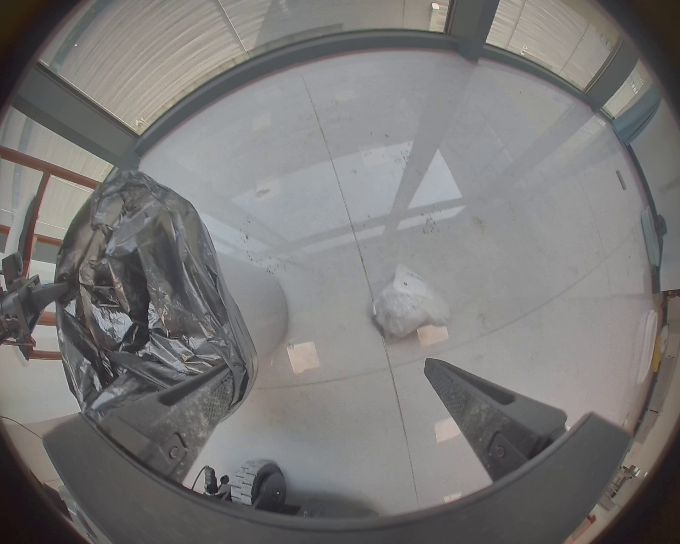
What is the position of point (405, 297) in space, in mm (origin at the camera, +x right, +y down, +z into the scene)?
(96, 35, 254)

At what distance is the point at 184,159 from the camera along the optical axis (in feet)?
1.323

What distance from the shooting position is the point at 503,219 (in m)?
0.293

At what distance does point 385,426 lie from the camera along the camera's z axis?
277mm

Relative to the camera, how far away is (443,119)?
0.328m

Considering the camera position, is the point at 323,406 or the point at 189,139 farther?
the point at 189,139

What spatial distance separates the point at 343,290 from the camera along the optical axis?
1.056 feet

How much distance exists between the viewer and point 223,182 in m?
0.372

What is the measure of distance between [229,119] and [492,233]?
74.4 centimetres

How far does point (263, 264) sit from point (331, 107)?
415 mm

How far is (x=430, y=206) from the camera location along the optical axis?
318 millimetres

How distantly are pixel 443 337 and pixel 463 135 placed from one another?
1.494 ft

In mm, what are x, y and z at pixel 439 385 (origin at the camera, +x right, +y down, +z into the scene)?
(51, 56, 76)

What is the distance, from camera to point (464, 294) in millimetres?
293

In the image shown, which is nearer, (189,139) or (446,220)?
(446,220)

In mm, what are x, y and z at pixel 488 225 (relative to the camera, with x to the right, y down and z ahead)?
(299, -95, 298)

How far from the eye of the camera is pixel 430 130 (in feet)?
1.084

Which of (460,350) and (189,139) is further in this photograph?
(189,139)

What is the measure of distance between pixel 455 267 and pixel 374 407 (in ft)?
0.968

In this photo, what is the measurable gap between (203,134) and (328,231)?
539 mm

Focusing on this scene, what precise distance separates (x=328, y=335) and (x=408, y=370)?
0.509 ft
